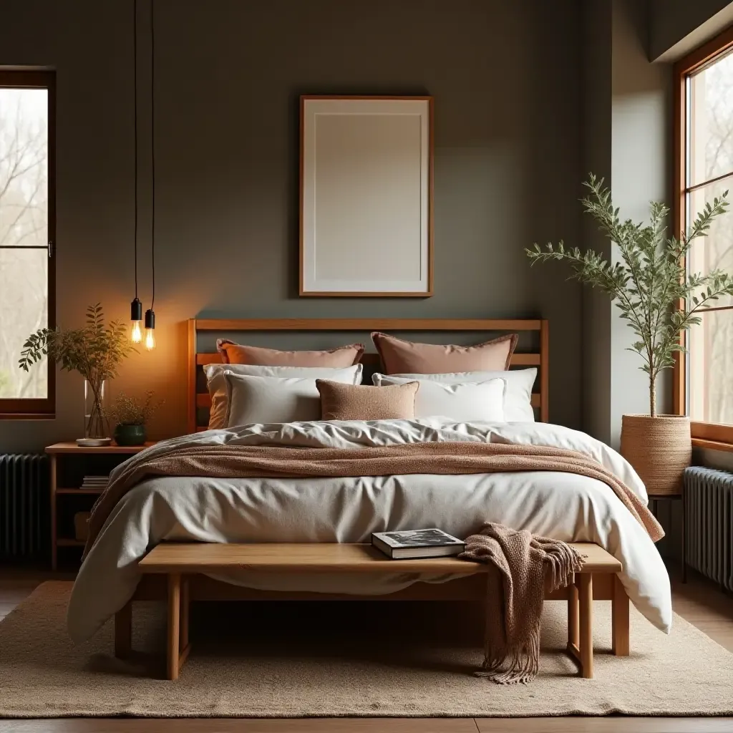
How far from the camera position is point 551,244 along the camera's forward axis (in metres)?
4.97

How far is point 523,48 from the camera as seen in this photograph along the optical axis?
5.00 meters

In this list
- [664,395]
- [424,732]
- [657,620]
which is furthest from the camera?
[664,395]

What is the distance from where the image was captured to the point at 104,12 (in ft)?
16.1

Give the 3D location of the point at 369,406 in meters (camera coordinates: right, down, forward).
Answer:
(0.01, 0.18, 3.86)

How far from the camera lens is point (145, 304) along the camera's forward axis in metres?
4.92

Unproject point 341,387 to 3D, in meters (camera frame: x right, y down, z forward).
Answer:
(-0.12, 0.10, 3.93)

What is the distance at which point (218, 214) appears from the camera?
16.2 ft

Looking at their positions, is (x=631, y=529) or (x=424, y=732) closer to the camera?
(x=424, y=732)

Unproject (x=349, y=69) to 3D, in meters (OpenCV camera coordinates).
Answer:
(-0.10, -1.75, 4.96)

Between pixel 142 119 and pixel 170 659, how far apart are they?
3339 mm

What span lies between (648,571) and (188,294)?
3115 millimetres

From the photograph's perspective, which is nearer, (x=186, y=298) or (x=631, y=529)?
(x=631, y=529)

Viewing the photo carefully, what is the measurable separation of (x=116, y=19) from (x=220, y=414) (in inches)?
95.8

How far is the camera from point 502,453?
304cm

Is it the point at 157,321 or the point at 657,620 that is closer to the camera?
the point at 657,620

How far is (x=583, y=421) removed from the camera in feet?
16.4

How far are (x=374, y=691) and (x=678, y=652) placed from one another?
3.70 feet

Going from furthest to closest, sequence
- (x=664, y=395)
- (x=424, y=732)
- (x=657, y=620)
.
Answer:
(x=664, y=395) → (x=657, y=620) → (x=424, y=732)

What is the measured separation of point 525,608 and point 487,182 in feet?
9.90

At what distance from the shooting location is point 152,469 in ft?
9.57

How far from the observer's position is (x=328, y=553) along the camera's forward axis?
268 cm

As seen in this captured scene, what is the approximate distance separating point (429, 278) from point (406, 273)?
139mm
